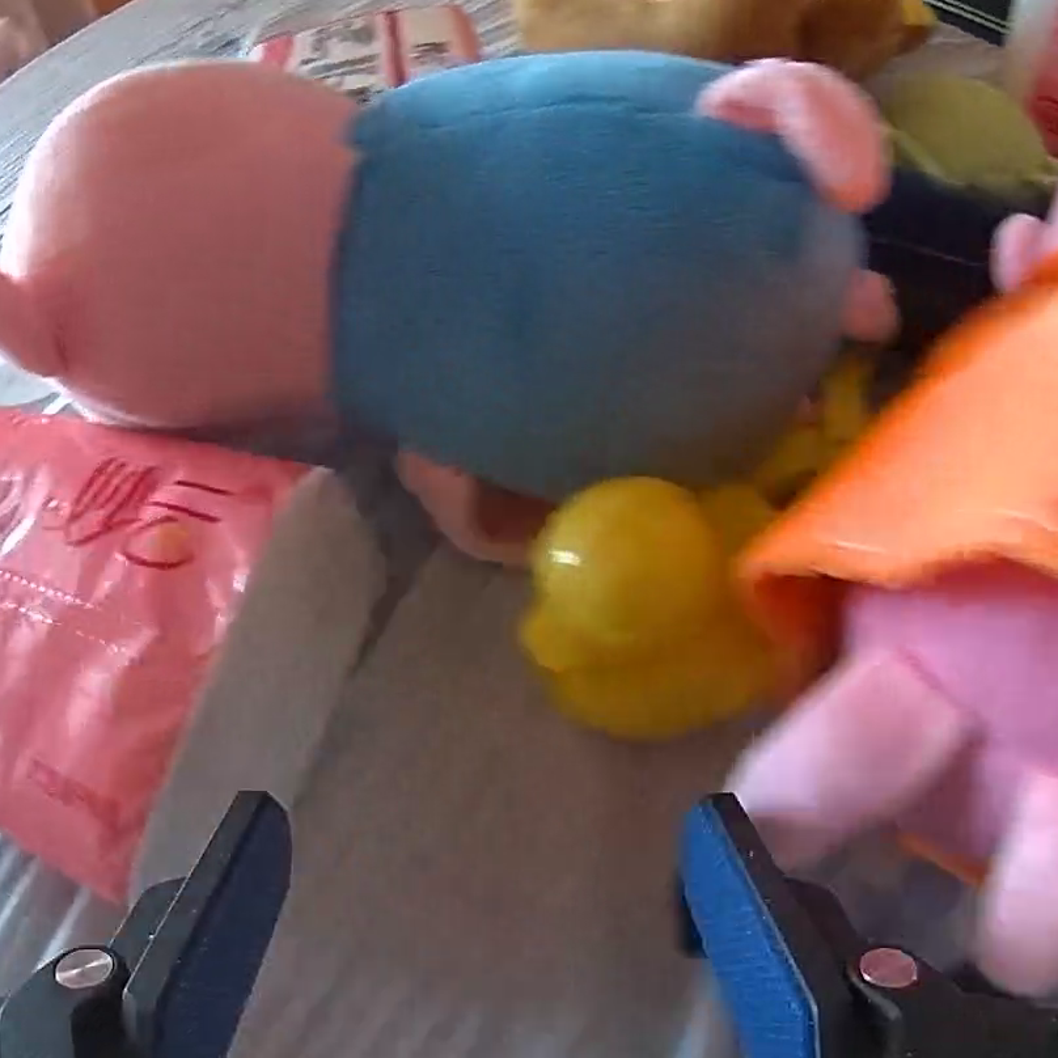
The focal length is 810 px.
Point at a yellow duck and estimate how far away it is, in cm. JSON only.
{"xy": [631, 604], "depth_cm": 13.0}
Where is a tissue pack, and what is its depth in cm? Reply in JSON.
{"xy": [72, 604], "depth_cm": 14.0}
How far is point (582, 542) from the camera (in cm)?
13.3
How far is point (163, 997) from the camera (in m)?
0.072
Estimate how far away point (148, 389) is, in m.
0.151
